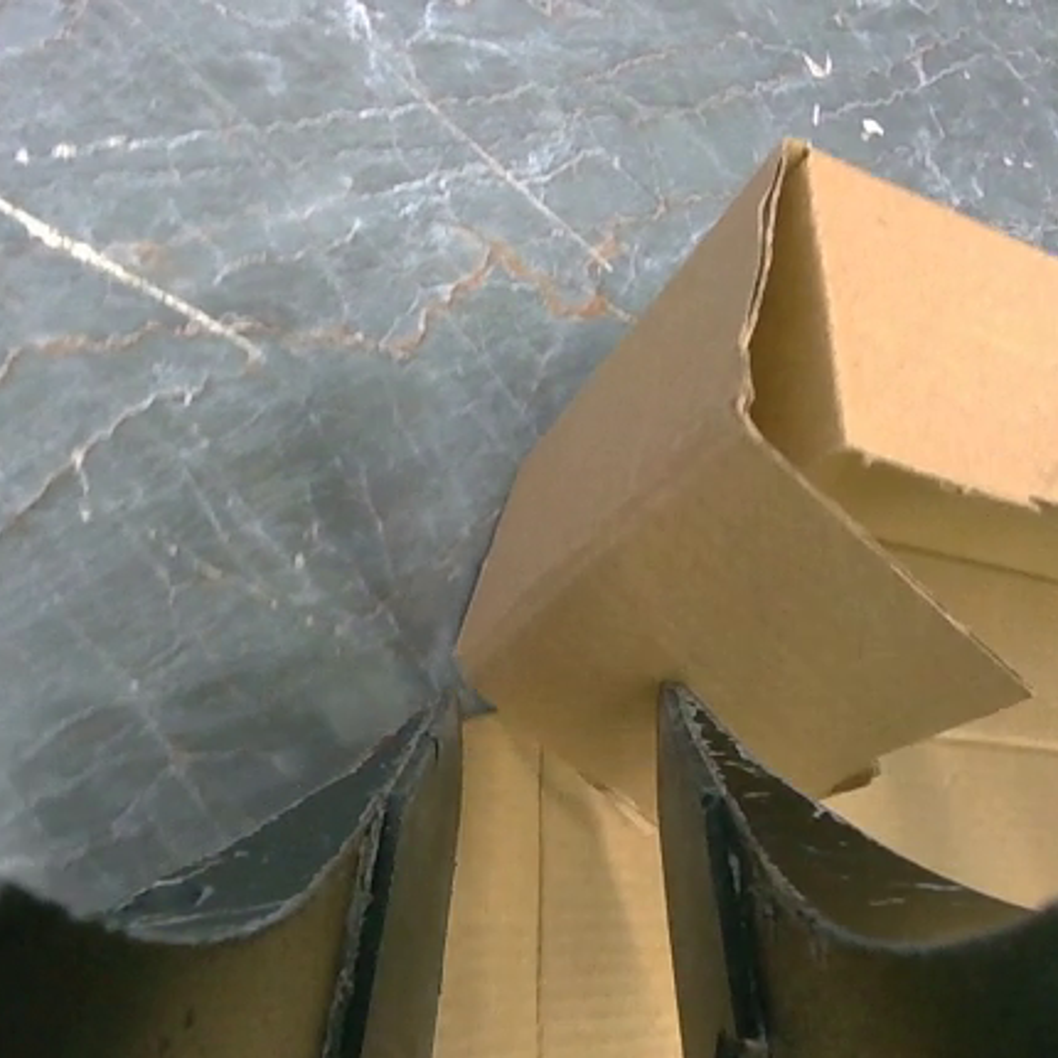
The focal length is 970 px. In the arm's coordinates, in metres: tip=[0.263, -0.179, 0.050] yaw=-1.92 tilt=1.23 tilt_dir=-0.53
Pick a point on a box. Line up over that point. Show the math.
Box: pixel (754, 540)
Spot straight below the gripper: (463, 756)
Gap right in the picture ≈ 0.012 m
Gap up in the picture ≈ 0.018 m
Picture right, in the arm's axes = (cos(yaw), sin(yaw)) = (cos(-1.92), sin(-1.92)) = (-0.342, -0.940)
Picture up, in the arm's axes = (-sin(yaw), cos(yaw)) = (0.940, -0.342)
Move = gap right × picture right + gap up × picture up = 0.012 × (-0.342, -0.940) + 0.018 × (0.940, -0.342) = (0.013, -0.017) m
New position = tip + move = (0.263, -0.179) + (0.013, -0.017) = (0.276, -0.196) m
Distance to move = √(0.013² + (-0.017)²) = 0.021 m
Lined up to begin with (within 0.02 m)? 0.021 ≥ 0.02, so no
